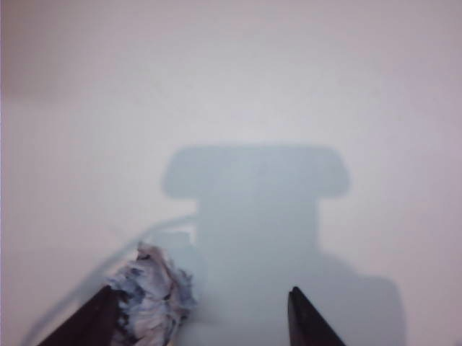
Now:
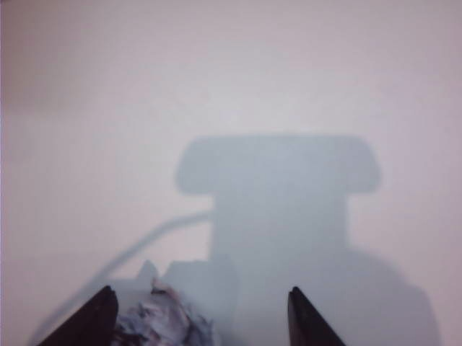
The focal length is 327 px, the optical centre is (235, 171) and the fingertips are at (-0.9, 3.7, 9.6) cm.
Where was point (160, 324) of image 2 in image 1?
[145, 281]
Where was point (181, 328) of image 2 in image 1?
[163, 286]
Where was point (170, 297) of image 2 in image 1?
[154, 261]
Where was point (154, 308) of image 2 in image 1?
[139, 268]
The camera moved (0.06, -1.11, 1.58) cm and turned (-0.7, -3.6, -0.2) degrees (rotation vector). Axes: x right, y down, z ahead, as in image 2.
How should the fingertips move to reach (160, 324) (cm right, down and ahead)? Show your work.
In image 1: (145, 281)
Lens distortion: small
With the camera's turn undone = (145, 281) rotated by (0.7, 3.6, 0.2) degrees = (167, 275)
Shift in y = 275 − 324 = -49 px
Pixels from centre = 275 − 171 = 104 px
Depth = (focal length × move down − pixels from centre × move ahead) / shift = (327 × (-1.11) − 104 × 1.58) / (-49) = (-362.97 − 164.32) / (-49) = -527.29 / (-49) = 10.8 cm
Right of the camera = (x − centre x) × depth / focal length = (160 − 235) × 10.8 / 327 = -2.5 cm
Down from the camera = (y − centre y) × depth / focal length = (324 − 171) × 10.8 / 327 = 5.1 cm
From the fingertips = (right, down, depth) − fingertips = (-2.5, 5.1, 10.8) − (-0.9, 3.7, 9.6) = (-1.6, 1.4, 1.2) cm
Between the fingers? maybe
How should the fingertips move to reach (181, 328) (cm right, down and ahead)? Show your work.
In image 1: (163, 286)
Lens distortion: small
With the camera's turn undone = (163, 286) rotated by (0.7, 3.6, 0.2) degrees = (184, 280)
Shift in y = 280 − 328 = -48 px
Pixels from centre = 280 − 171 = 109 px
Depth = (focal length × move down − pixels from centre × move ahead) / shift = (327 × (-1.11) − 109 × 1.58) / (-48) = (-362.97 − 172.22) / (-48) = -535.19 / (-48) = 11.1 cm
Right of the camera = (x − centre x) × depth / focal length = (181 − 235) × 11.1 / 327 = -1.8 cm
Down from the camera = (y − centre y) × depth / focal length = (328 − 171) × 11.1 / 327 = 5.3 cm
From the fingertips = (right, down, depth) − fingertips = (-1.8, 5.3, 11.1) − (-0.9, 3.7, 9.6) = (-0.9, 1.6, 1.5) cm
Between the fingers? no
